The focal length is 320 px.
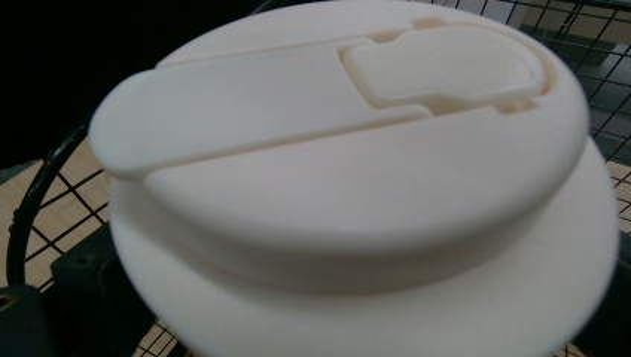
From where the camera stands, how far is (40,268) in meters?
0.235

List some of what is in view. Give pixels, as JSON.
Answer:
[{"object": "white lid", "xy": [350, 179]}]

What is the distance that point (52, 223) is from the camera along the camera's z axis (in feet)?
0.850

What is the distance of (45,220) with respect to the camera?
0.261 m
